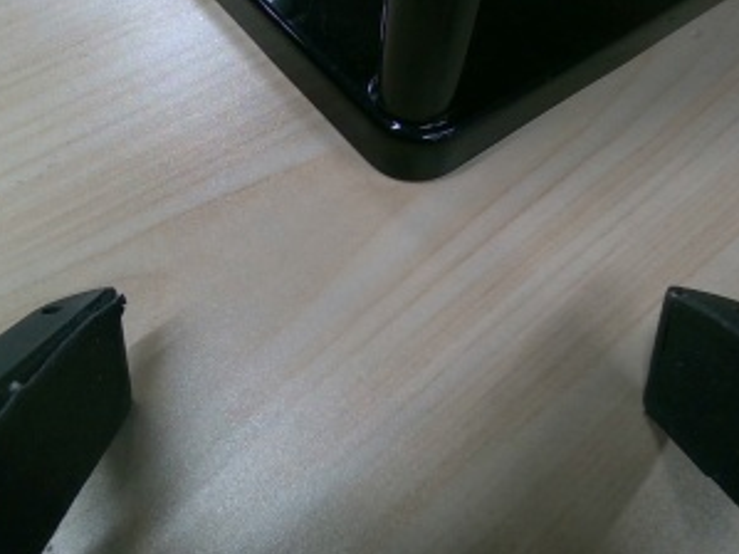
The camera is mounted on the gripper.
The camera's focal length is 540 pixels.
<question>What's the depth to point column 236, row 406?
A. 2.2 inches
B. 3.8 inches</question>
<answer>B.</answer>
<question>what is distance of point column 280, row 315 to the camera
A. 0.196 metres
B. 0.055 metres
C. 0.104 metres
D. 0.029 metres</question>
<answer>C.</answer>
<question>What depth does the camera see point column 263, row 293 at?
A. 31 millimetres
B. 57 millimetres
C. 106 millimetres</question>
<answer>C.</answer>
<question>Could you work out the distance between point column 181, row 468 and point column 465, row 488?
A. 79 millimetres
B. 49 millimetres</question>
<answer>B.</answer>
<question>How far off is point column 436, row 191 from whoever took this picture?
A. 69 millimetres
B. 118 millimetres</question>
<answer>B.</answer>
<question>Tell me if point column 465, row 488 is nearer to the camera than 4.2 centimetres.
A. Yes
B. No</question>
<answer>B.</answer>
